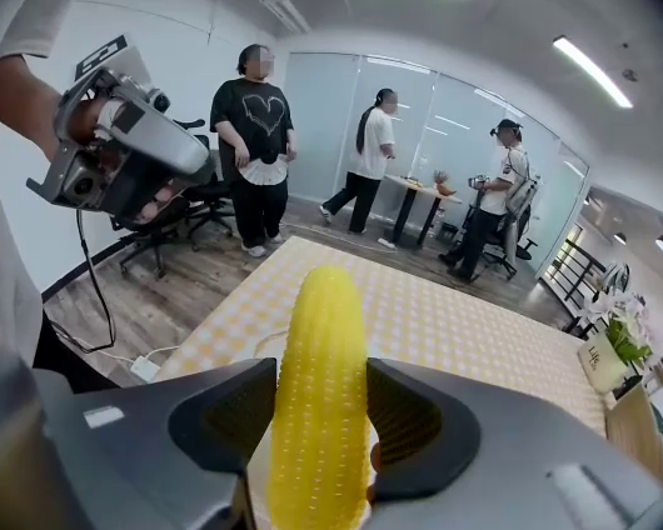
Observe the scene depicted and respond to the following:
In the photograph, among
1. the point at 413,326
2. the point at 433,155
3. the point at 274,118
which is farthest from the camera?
the point at 433,155

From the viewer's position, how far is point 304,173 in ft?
9.417

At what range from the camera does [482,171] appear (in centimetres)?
216.9

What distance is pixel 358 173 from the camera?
1884 mm

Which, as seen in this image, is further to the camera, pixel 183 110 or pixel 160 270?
pixel 183 110

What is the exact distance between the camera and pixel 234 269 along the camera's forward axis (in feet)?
4.350

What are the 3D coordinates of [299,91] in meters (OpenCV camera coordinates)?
(-0.447, -2.601, 2.213)

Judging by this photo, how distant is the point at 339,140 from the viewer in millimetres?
2490

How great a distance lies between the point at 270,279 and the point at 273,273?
0.013 m

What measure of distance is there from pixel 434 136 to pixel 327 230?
2004 mm

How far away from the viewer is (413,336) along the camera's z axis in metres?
0.195

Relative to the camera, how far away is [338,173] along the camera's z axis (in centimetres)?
274.5

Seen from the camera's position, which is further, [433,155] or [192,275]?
[433,155]

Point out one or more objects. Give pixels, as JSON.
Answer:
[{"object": "yellow cob", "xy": [319, 378]}]

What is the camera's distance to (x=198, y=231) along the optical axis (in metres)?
1.618

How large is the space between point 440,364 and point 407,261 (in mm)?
1939

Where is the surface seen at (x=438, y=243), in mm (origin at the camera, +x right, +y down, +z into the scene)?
(1615, -327, 2649)

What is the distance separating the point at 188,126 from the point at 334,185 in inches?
83.43
